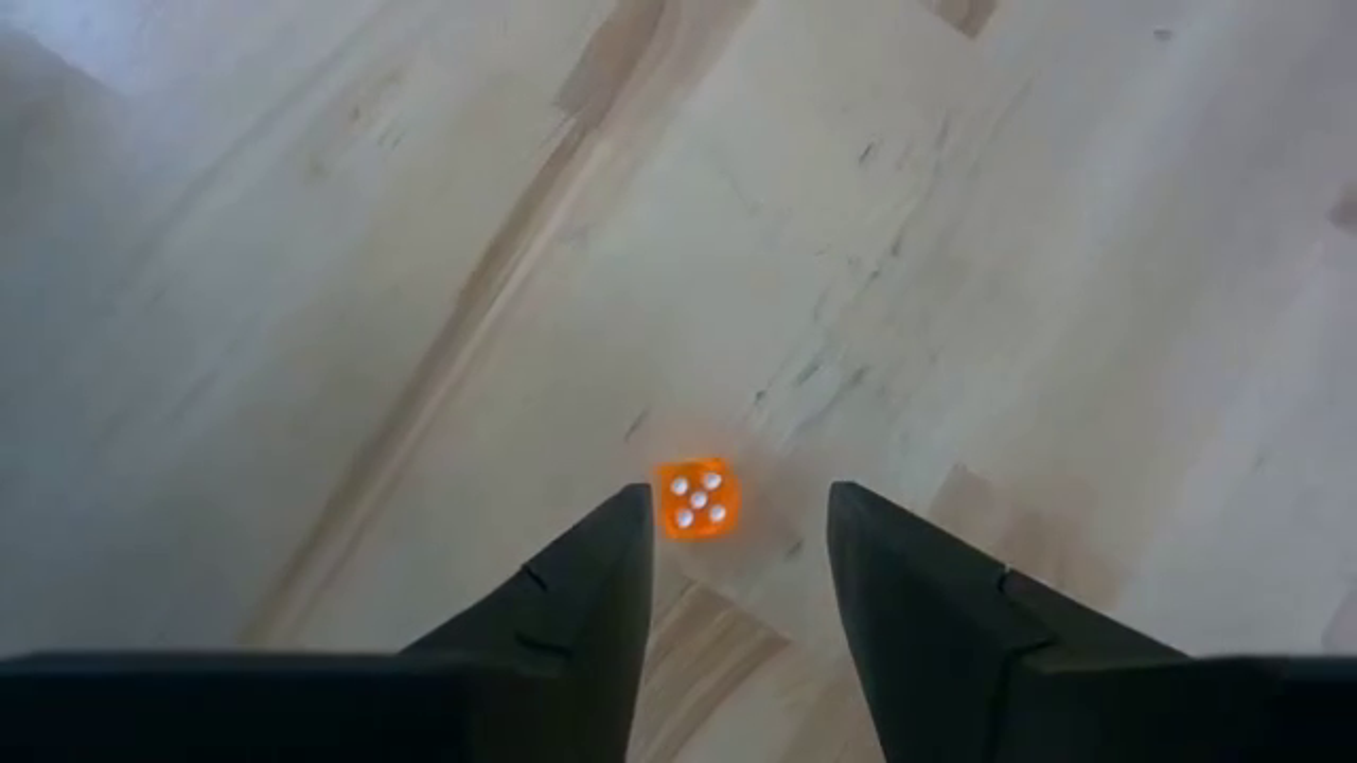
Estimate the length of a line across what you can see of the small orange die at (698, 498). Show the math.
Real span ≈ 1.4 cm
Edge pixels: (693, 461), (704, 537)
Span in the image = √((704 - 693)² + (537 - 461)²) = 77 px
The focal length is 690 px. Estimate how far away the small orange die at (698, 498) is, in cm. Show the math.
Distance = focal length · real span / span in the image = 690 · 1.4 / 77 = 12.5 cm
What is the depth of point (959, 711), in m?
0.07
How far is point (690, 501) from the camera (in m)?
0.13
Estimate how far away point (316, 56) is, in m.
0.14
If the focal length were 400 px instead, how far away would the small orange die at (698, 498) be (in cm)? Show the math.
Distance = focal length · real span / span in the image = 400 · 1.4 / 77 = 7.3 cm
